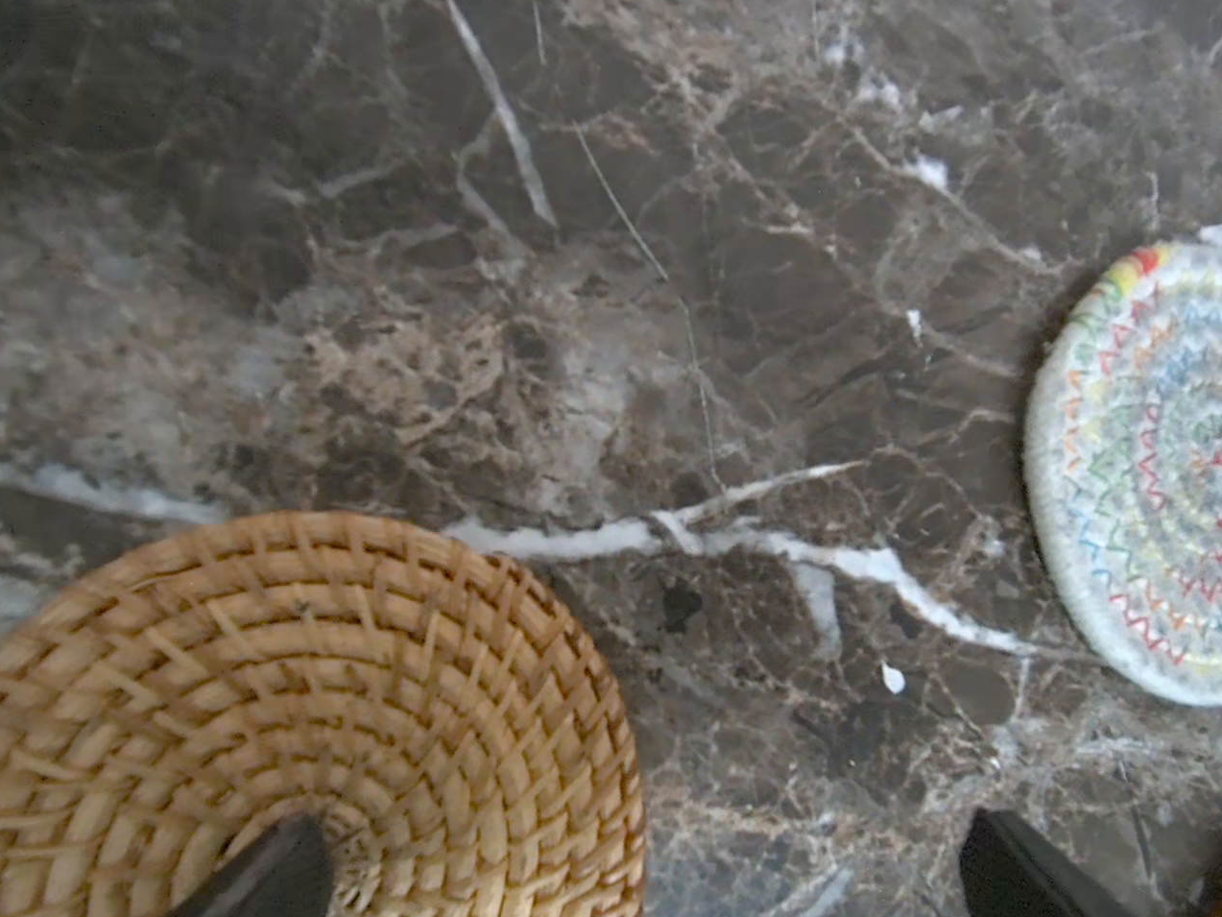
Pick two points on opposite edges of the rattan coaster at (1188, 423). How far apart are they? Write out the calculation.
Actual span ≈ 10.5 cm
Opposite edges: (1190, 245), (1190, 704)
Span in the image = 704 - 245 = 459 px
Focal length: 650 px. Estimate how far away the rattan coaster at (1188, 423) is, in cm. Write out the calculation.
Distance = focal length * actual span / span in the image = 650 * 10.5 / 459 = 14.9 cm
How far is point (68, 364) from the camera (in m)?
0.097
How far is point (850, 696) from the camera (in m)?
0.131
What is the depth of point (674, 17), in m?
0.131
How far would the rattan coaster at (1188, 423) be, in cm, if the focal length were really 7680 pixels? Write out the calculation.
Distance = focal length * actual span / span in the image = 7680 * 10.5 / 459 = 175.7 cm
